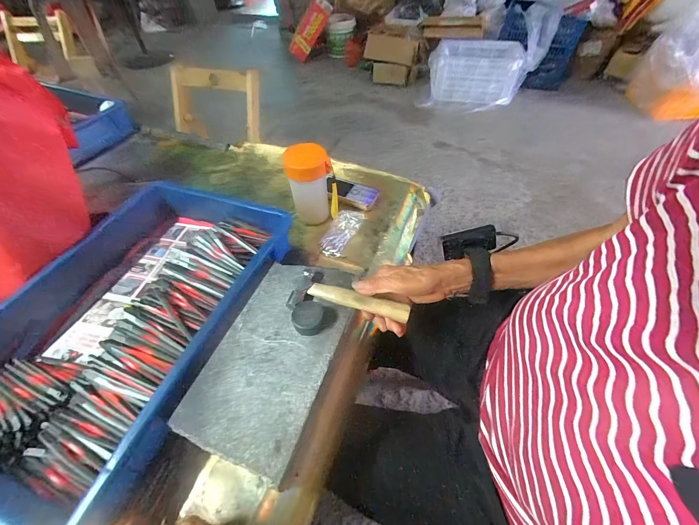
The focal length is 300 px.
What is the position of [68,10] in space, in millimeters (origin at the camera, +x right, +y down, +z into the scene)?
(-1212, -1087, 1307)

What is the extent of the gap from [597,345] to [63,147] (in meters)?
0.712

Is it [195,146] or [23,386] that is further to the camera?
[195,146]

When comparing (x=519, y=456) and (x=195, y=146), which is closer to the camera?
(x=519, y=456)

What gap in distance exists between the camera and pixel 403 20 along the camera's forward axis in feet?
7.184

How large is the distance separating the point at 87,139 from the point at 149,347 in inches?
24.98

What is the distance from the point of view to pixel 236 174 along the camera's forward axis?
0.669 meters

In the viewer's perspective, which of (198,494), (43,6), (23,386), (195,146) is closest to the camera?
(198,494)

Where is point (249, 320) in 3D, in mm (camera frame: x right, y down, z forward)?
(-127, 73, 383)

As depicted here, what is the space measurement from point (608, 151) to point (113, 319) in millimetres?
2125

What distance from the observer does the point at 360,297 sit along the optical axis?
0.384m

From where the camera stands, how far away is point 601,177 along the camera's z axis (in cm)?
150.4

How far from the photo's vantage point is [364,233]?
556mm

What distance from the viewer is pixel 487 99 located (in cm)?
189.9

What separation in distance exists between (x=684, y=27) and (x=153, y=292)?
8.674 ft

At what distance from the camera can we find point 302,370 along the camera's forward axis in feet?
1.118

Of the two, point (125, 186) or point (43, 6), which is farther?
point (43, 6)

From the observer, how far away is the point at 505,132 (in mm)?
1745

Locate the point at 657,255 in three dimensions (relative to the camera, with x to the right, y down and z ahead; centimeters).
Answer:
(19.0, -0.4, 18.8)

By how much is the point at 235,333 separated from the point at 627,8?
2.659 metres

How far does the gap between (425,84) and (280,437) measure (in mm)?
2365

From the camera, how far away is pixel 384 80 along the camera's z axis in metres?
2.127

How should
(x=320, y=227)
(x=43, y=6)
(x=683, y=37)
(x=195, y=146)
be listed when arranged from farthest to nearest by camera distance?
(x=683, y=37) > (x=43, y=6) > (x=195, y=146) > (x=320, y=227)
